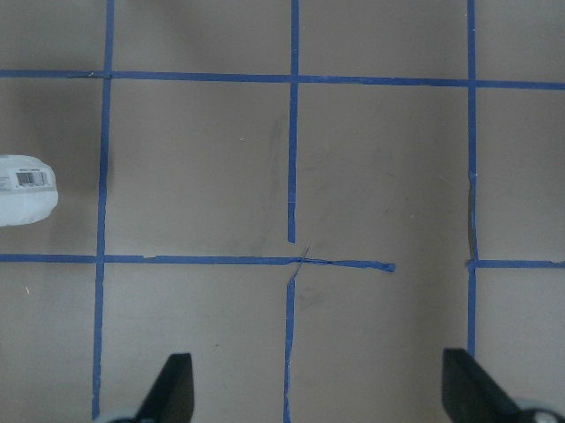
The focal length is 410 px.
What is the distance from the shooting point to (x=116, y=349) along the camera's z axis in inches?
20.52

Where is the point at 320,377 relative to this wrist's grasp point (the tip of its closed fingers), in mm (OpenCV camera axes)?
(36, 155, 368)

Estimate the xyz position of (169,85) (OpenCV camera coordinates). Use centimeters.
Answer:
(-14.7, -16.6, 53.0)

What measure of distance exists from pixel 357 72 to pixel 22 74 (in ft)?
1.418

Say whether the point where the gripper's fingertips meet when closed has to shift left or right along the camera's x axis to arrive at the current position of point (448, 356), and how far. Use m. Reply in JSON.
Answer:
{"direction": "right", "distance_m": 0.044}

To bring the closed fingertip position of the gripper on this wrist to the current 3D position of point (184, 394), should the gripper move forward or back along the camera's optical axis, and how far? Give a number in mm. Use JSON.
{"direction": "back", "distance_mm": 26}

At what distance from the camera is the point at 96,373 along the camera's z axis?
20.45 inches

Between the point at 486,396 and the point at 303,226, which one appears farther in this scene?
the point at 303,226

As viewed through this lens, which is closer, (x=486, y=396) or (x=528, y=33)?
(x=486, y=396)

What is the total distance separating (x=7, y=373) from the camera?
1.694ft

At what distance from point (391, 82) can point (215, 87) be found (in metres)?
0.230

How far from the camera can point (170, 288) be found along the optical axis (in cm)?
52.5

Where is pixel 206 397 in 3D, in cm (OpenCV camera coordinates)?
(-9.9, 23.7, 52.4)

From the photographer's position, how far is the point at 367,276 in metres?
0.533

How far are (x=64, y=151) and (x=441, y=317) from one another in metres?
0.533

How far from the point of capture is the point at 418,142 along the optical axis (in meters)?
0.538

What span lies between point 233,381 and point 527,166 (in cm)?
47.7

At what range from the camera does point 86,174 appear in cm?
52.4

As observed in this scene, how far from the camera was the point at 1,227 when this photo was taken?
0.520 metres

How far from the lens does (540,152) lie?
1.779 ft

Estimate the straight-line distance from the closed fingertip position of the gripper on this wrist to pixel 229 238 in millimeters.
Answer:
378

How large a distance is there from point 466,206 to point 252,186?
0.926 ft

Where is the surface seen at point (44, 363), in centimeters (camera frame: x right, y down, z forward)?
(-30.3, 19.1, 51.8)

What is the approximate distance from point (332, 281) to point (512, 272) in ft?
0.781
